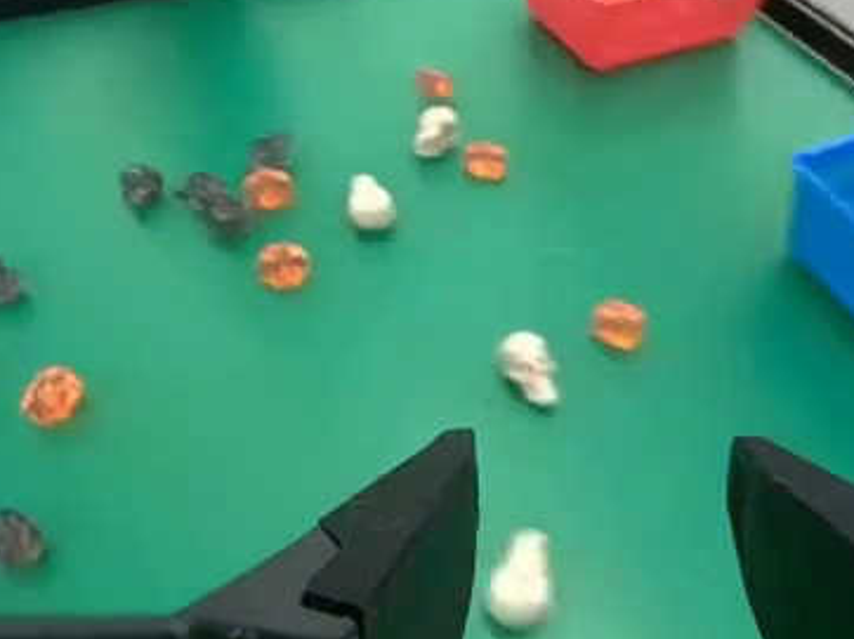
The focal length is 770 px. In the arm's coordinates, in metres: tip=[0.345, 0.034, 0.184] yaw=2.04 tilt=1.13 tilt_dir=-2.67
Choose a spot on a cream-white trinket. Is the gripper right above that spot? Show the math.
Cream-white trinket: at (522, 581)
Where the gripper would land: below the picture
Gap right in the picture ≈ -0.017 m
Gap up in the picture ≈ 0.057 m
Picture right, in the arm's axes = (cos(yaw), sin(yaw)) = (cos(2.04), sin(2.04)) = (-0.452, 0.892)
Picture up, in the arm's axes = (-sin(yaw), cos(yaw)) = (-0.892, -0.452)
Move = gap right * picture right + gap up * picture up = -0.017 * (-0.452, 0.892) + 0.057 * (-0.892, -0.452) = (-0.043, -0.041) m
Goal = tip + move = (0.345, 0.034) + (-0.043, -0.041) = (0.302, -0.007) m
Distance to move = sqrt((-0.043)^2 + (-0.041)^2) = 0.059 m
Lined up (within 0.02 m)? 0.059 >= 0.02, so no
